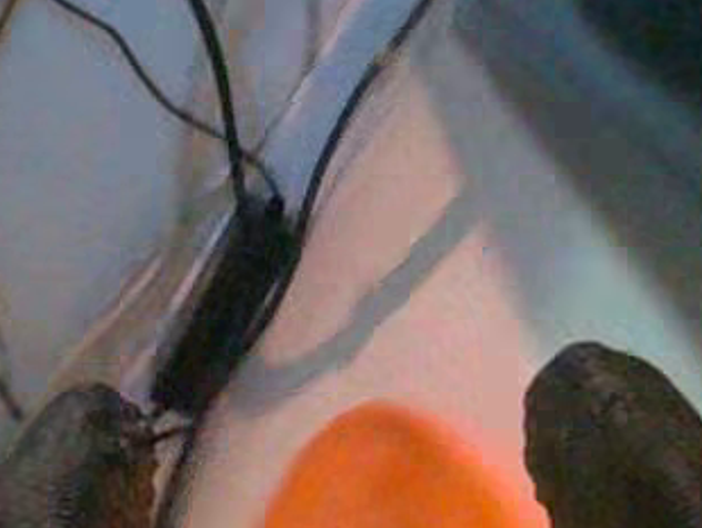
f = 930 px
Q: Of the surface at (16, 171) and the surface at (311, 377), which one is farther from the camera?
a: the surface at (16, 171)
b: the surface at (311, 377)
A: a: the surface at (16, 171)
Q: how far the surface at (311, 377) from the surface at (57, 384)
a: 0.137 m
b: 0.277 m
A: b: 0.277 m
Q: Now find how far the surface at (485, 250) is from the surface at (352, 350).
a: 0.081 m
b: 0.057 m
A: a: 0.081 m
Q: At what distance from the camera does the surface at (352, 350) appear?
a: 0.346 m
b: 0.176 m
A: a: 0.346 m
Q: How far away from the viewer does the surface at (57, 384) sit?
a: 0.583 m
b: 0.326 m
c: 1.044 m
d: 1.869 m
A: a: 0.583 m
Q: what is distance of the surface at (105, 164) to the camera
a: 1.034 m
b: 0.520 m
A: b: 0.520 m
